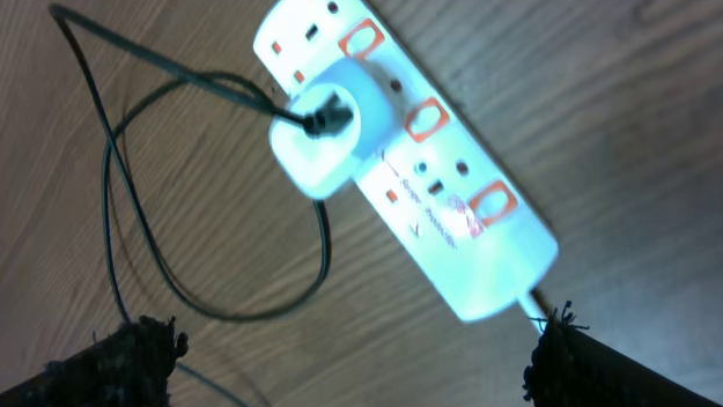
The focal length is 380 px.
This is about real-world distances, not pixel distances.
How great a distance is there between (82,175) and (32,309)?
0.750 ft

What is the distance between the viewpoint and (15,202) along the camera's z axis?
16.37 inches

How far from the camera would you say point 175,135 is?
297 mm

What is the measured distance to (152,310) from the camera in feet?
1.175

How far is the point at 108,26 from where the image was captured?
300 mm

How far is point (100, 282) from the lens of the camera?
384mm

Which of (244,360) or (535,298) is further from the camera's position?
(244,360)

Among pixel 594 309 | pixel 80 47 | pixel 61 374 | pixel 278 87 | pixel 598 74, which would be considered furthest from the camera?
pixel 80 47

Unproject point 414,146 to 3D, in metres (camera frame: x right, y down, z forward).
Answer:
(0.028, -0.030, 0.196)

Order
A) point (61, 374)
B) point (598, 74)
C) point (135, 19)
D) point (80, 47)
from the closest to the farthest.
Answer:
point (61, 374) → point (598, 74) → point (135, 19) → point (80, 47)

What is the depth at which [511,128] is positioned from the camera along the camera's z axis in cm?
19.9

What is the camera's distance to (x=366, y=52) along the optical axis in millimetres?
197

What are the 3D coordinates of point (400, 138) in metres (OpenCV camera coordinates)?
(0.021, -0.034, 0.196)

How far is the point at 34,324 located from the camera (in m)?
0.461

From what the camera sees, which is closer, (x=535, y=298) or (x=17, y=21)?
(x=535, y=298)

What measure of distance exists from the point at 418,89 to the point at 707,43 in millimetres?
124

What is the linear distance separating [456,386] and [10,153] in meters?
0.498

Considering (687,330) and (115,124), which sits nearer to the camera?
(687,330)

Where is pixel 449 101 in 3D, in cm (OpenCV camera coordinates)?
(4.9, -5.7, 20.9)

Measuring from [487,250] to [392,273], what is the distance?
74mm

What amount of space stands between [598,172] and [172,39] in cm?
29.4

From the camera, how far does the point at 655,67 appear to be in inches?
6.69

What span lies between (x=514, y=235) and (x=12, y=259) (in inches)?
22.30
